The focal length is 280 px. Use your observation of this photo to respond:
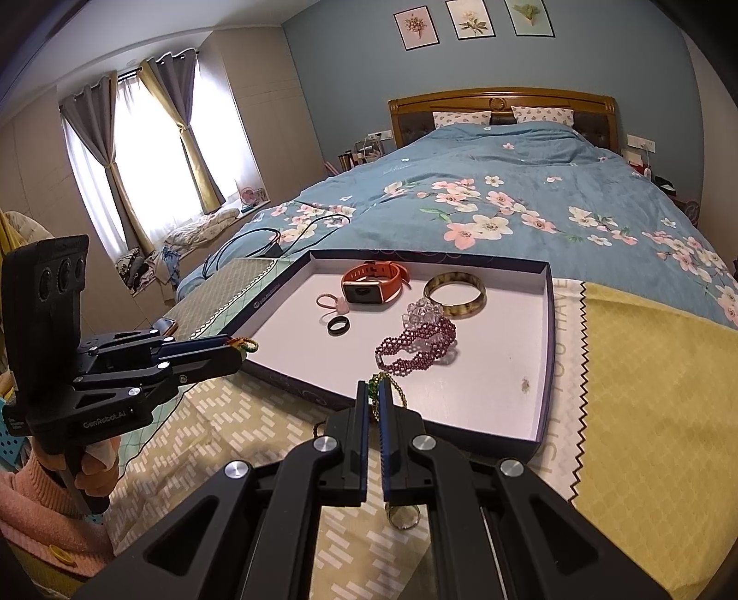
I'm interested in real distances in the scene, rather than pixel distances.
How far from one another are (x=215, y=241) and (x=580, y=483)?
2411 millimetres

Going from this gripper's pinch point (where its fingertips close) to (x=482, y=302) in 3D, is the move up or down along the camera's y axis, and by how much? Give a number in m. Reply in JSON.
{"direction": "up", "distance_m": 0.053}

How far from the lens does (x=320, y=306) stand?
29.9 centimetres

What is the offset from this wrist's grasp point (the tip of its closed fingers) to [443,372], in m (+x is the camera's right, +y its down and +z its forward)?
(0.055, 0.004, 0.080)

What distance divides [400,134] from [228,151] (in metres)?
1.606

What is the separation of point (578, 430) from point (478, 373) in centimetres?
8.9

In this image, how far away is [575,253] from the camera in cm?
40.2

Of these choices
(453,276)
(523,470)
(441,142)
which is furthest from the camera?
(441,142)

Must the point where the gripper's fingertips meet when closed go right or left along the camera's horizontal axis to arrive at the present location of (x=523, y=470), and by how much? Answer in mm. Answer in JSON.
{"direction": "right", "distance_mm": 41}

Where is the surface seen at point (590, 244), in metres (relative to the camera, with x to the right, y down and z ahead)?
(0.438, -0.151, 0.426)

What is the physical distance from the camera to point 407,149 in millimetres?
1532

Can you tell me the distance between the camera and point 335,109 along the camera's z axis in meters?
2.198

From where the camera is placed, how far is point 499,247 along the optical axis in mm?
453

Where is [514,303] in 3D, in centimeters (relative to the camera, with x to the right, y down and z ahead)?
(13.8, -1.6, 24.7)

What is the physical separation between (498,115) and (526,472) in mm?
2204

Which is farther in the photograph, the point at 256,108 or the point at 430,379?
the point at 256,108

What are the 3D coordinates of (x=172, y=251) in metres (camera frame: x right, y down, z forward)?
(-1.520, -0.521, 1.738)

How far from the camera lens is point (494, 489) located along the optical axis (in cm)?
6.3

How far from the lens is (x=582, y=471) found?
11.9 centimetres

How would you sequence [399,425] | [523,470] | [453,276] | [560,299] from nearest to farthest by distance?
[523,470]
[399,425]
[560,299]
[453,276]

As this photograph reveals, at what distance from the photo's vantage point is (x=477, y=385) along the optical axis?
193mm

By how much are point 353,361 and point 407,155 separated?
1570 millimetres

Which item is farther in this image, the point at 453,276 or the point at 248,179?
the point at 248,179

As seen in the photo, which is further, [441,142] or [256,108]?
[256,108]

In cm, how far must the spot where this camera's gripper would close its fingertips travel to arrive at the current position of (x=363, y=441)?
4.6

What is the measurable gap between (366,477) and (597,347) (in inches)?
8.67

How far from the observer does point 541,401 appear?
0.526ft
